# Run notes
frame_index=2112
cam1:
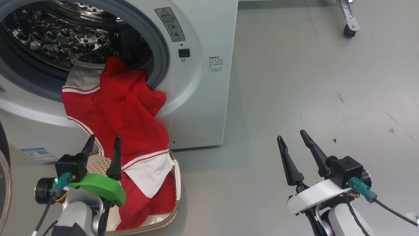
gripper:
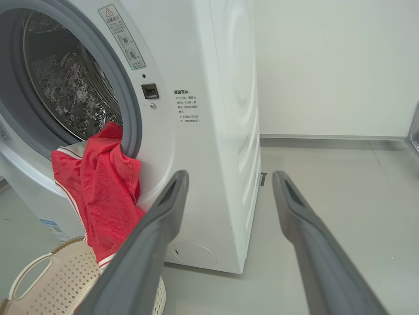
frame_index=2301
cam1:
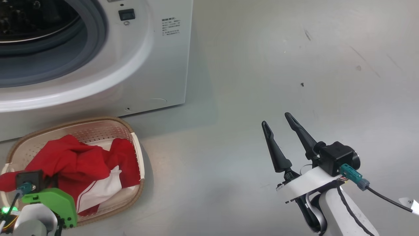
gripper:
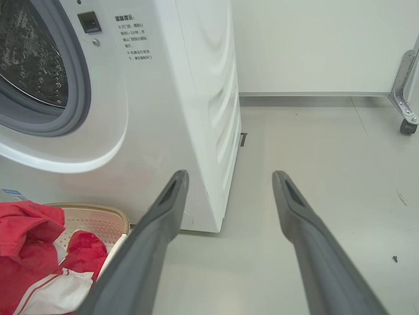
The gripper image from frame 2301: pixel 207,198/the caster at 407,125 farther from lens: The caster at 407,125
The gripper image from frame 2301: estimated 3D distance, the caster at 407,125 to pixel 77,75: 0.947 metres
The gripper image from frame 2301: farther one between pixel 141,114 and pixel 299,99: Pixel 299,99
